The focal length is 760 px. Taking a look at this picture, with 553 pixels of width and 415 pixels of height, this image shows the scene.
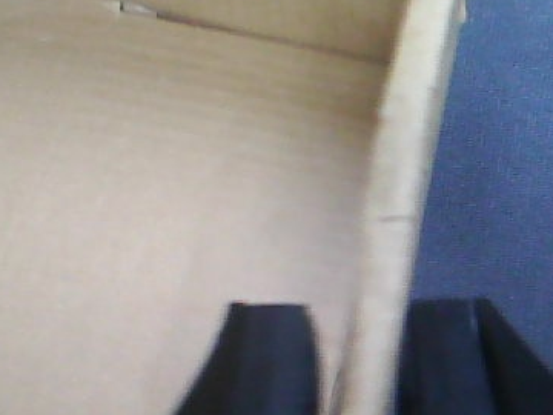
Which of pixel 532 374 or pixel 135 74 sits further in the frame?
pixel 135 74

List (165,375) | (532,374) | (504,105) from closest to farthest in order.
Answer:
(532,374)
(165,375)
(504,105)

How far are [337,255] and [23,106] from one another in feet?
0.490

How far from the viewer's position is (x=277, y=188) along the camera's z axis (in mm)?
299

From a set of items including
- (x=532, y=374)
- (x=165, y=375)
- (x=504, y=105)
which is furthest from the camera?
(x=504, y=105)

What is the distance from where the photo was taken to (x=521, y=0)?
0.425m

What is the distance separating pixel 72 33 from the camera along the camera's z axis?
32.6cm

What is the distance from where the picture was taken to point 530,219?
0.382 meters

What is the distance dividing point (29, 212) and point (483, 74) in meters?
0.246

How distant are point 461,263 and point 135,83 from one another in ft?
0.588

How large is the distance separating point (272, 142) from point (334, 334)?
8.7 cm

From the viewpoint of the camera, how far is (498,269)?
1.237ft

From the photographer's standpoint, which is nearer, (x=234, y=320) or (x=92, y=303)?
(x=234, y=320)

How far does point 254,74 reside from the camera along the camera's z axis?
0.317 meters

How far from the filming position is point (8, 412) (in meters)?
0.286

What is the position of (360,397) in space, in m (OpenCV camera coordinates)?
(0.009, 0.021, 0.086)

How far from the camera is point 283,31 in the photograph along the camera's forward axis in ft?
1.000

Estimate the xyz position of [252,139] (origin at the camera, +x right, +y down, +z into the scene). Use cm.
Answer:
(-1.0, -2.8, 31.0)

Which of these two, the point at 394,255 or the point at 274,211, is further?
the point at 274,211

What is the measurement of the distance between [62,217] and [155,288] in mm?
50

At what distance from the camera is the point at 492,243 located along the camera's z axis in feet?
1.246

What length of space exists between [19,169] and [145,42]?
0.072 metres

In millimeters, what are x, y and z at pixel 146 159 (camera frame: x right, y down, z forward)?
(-52, -20, 313)
